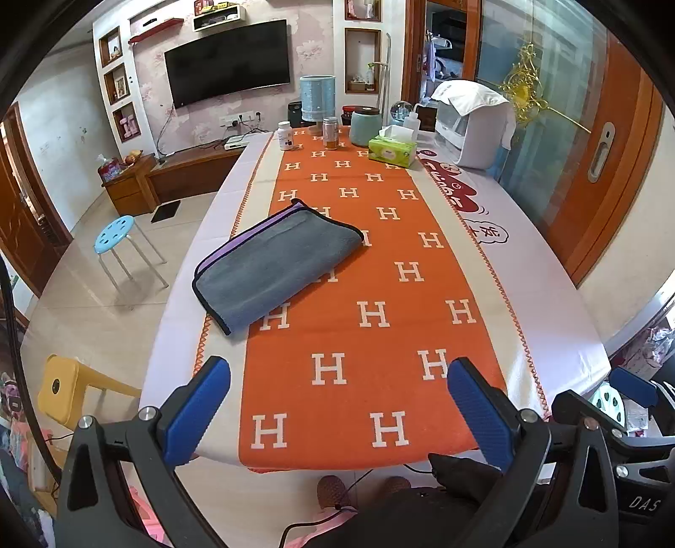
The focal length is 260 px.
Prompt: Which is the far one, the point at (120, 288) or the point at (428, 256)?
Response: point at (120, 288)

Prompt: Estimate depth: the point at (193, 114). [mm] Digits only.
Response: 1767

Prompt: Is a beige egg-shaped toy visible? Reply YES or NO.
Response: NO

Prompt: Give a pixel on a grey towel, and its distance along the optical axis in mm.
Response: (276, 264), 448 millimetres

